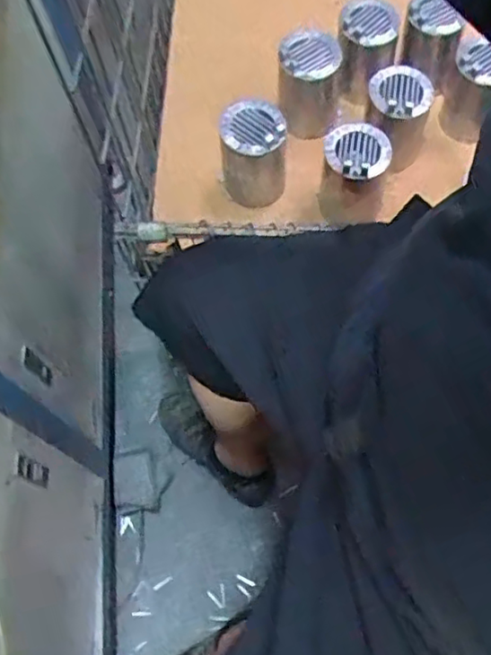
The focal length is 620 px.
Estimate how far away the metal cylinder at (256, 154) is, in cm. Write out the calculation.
Opposite edges: (252, 99), (252, 209)
True span ≈ 15.3 cm
Apparent span = 209 − 99 = 110 px
Depth = focal length × true span / apparent span = 620 × 15.3 / 110 = 86.2 cm
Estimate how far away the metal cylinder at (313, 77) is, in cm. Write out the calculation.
Opposite edges: (309, 28), (309, 139)
True span ≈ 15.8 cm
Apparent span = 139 − 28 = 111 px
Depth = focal length × true span / apparent span = 620 × 15.8 / 111 = 88.3 cm
